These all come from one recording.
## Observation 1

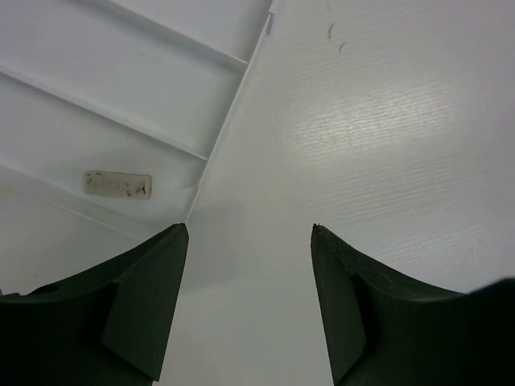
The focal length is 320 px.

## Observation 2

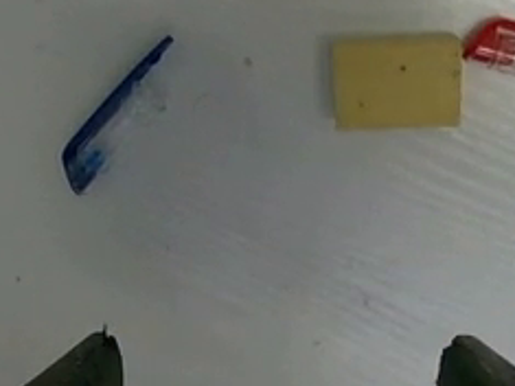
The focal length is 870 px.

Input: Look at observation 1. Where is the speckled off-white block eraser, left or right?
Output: left
